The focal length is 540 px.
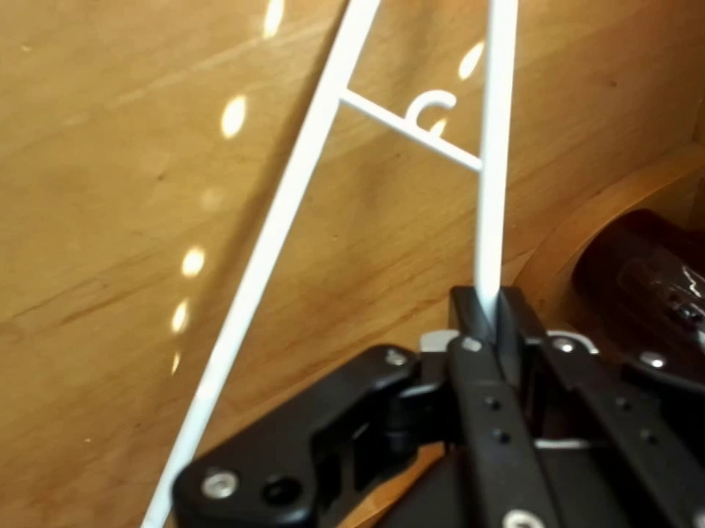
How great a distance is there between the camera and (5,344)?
18.4cm

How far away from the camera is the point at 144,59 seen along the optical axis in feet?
0.484

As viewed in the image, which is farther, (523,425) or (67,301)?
(67,301)

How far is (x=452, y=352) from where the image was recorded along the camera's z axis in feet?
0.403

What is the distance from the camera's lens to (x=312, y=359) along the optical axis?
0.263m

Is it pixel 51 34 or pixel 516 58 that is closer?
pixel 51 34

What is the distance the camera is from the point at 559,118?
0.232 metres

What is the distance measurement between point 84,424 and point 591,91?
254 mm

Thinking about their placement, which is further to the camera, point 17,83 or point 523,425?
point 17,83

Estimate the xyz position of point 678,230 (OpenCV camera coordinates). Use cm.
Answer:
(16.2, -1.7, 25.8)

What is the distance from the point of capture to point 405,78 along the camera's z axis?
0.610 feet

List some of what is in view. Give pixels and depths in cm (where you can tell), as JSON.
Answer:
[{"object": "dark container", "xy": [640, 272], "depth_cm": 22.4}, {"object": "coat hanger", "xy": [493, 191]}]

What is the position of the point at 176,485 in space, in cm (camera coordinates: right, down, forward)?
(-2.7, 3.4, 8.4)

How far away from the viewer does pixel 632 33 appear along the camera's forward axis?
0.721 feet

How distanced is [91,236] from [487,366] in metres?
0.128

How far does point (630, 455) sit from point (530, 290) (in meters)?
0.216

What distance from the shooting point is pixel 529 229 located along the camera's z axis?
0.901 feet

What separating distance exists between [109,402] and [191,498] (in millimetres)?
159
